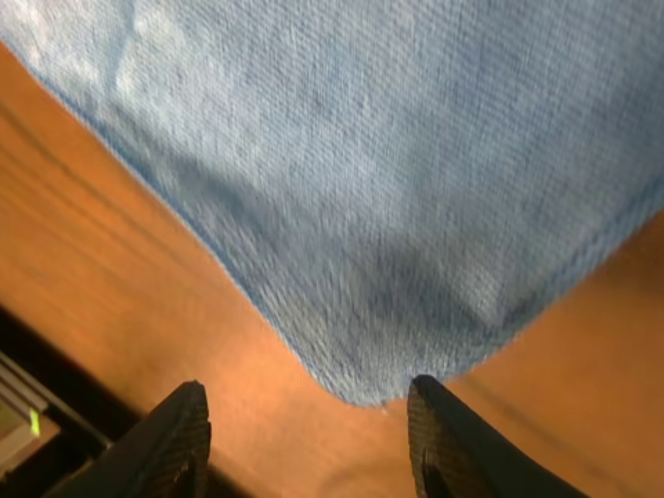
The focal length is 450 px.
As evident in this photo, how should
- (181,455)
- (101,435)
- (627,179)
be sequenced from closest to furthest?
(181,455) → (627,179) → (101,435)

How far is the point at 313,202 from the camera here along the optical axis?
0.143m

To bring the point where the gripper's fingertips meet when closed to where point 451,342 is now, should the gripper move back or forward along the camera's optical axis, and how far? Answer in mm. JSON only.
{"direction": "forward", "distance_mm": 33}

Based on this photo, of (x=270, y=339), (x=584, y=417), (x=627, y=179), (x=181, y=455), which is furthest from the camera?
(x=270, y=339)

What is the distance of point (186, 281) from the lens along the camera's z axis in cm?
18.6

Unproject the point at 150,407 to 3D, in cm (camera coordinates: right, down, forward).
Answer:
(-10.0, 8.7, 24.0)

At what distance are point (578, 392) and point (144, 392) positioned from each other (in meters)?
0.204

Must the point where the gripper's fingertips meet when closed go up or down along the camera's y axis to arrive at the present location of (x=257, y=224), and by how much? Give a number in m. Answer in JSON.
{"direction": "up", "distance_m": 0.043}

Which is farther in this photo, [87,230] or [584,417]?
[87,230]

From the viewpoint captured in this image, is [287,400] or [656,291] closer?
[656,291]

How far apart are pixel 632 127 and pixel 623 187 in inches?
0.53

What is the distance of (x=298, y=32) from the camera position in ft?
0.405

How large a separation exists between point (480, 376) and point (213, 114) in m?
0.121

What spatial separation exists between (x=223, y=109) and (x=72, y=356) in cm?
19.6

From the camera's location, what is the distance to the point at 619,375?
127 mm

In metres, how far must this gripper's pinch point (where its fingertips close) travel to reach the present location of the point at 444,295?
0.056

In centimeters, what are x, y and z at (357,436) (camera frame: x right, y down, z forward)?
(1.0, 7.5, 18.0)

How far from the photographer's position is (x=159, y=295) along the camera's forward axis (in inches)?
7.77

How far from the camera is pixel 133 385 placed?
0.782 ft

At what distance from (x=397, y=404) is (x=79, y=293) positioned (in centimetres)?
17.1

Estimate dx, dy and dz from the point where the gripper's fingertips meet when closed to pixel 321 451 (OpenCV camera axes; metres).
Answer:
(0.002, 0.053, 0.098)

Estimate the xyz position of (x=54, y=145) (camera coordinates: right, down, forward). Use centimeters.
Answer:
(-12.1, -4.5, 18.7)

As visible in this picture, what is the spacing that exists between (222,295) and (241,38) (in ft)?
0.318

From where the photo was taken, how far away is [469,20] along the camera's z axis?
107 millimetres

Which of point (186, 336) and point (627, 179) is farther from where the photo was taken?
point (186, 336)

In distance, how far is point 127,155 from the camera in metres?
0.164

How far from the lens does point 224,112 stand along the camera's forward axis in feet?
0.471
